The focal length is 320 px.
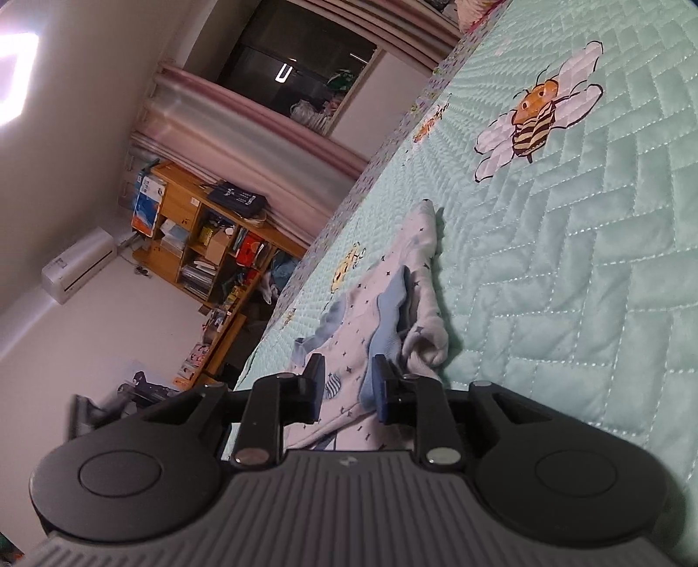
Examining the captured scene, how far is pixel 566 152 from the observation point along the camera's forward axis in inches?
4.70

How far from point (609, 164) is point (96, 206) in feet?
11.200

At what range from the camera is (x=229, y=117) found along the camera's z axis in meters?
2.169

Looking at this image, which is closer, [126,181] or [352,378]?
[352,378]

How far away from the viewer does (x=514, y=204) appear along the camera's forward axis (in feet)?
0.477

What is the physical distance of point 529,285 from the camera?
108 millimetres

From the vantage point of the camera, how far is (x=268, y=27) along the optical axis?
2.404m

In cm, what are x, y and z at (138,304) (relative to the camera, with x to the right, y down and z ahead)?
(-180.6, 16.5, 234.5)

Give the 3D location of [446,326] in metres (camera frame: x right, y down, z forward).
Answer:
(0.044, 0.019, 0.147)

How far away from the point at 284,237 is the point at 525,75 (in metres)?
2.365

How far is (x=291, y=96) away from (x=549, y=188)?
3.286m

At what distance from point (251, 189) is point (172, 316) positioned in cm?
126.5

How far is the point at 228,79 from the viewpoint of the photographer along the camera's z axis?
8.999 ft

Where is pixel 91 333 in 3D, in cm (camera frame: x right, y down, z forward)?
(-198.5, 36.9, 189.3)

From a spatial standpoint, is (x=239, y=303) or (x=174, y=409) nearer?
(x=174, y=409)

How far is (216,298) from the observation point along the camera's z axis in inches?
106.93

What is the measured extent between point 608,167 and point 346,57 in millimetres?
3138

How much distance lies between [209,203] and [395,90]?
1.612m

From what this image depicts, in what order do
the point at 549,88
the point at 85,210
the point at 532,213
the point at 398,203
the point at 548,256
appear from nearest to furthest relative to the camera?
the point at 548,256 → the point at 532,213 → the point at 549,88 → the point at 398,203 → the point at 85,210

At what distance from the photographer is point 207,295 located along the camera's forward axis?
2.690 meters

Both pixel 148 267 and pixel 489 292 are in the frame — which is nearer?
pixel 489 292

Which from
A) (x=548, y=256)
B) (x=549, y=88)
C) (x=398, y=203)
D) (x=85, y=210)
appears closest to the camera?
(x=548, y=256)

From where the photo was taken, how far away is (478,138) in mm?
251
